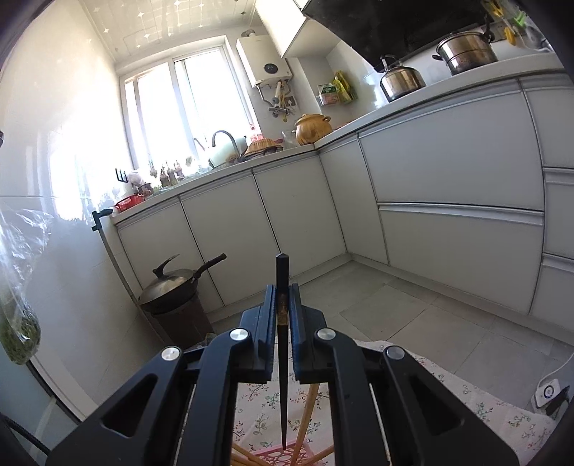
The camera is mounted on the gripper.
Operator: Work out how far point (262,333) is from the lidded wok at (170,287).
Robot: 847 mm
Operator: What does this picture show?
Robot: It shows a tilted view of a kitchen with pale cabinets, pots on the countertop and a window, with dark gripper fingers in front holding a dark stick above a pink holder.
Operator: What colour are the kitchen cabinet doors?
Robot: White or pale grey
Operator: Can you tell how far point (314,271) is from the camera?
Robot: 1314 mm
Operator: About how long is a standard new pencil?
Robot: A standard new pencil is about 19 centimetres long.
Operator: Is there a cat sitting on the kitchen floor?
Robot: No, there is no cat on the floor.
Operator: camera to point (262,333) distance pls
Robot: 85 mm
